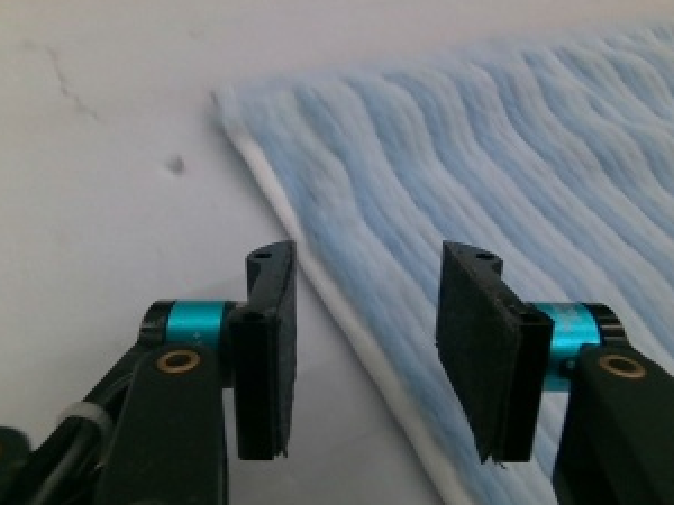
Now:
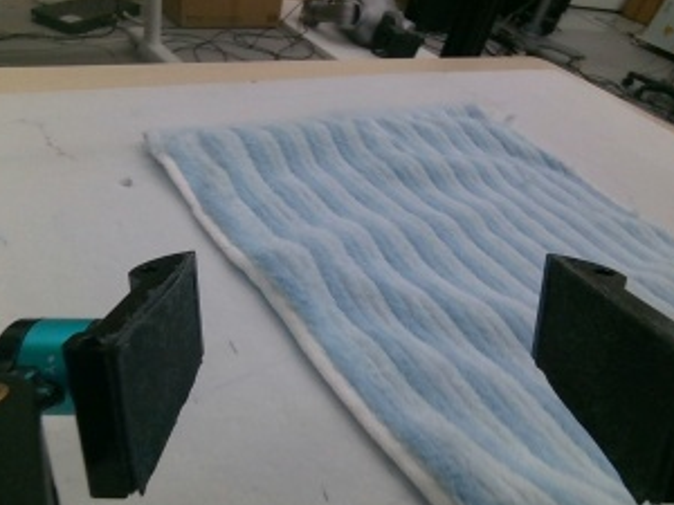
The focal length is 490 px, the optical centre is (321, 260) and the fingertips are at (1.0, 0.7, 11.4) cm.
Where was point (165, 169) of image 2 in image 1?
[246, 162]
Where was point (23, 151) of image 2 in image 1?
[24, 104]
